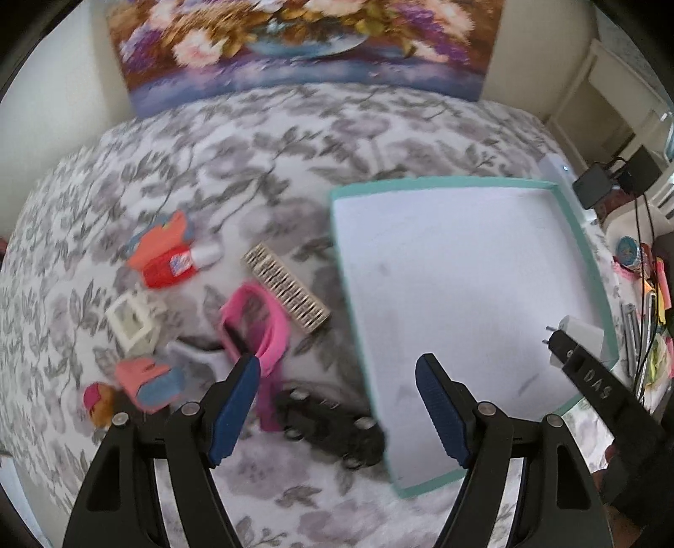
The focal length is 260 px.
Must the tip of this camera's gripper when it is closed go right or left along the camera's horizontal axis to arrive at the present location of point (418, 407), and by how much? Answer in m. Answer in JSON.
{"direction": "right", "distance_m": 0.061}

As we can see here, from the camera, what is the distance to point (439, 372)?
8.9 cm

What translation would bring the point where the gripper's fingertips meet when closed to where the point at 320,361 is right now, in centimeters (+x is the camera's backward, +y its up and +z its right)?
(-5.1, -1.7, -1.1)

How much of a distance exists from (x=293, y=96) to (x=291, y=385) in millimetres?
352

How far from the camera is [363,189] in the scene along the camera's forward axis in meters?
0.196

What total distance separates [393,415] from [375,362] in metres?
0.042

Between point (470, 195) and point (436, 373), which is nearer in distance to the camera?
point (436, 373)

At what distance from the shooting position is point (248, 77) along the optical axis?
273 mm

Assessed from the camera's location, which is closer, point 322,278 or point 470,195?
point 322,278

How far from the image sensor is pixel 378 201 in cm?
21.3

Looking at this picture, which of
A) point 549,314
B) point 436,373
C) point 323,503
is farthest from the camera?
point 549,314

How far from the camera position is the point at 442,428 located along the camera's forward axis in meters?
0.074

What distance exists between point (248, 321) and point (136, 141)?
1.196 ft

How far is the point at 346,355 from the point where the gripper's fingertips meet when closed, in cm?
5.5

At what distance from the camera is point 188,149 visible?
24.8cm

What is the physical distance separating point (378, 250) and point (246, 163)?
0.167m

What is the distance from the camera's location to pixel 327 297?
7.74 inches

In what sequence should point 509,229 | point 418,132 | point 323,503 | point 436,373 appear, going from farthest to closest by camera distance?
point 418,132 → point 509,229 → point 323,503 → point 436,373

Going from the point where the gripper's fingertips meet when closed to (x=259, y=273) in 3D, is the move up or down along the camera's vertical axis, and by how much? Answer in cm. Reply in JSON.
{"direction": "up", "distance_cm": 4.7}

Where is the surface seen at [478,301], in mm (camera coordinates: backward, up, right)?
(-195, -10, 121)

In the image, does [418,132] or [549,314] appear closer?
[549,314]

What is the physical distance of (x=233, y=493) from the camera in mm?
145

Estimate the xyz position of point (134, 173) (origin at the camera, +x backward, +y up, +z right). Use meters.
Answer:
(-0.241, 0.154, -0.268)

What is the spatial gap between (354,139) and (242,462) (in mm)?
324

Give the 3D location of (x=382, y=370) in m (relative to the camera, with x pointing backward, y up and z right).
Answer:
(-0.178, -0.058, 0.034)

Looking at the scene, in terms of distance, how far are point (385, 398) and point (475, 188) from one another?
8.25 inches

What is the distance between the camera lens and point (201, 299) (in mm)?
193
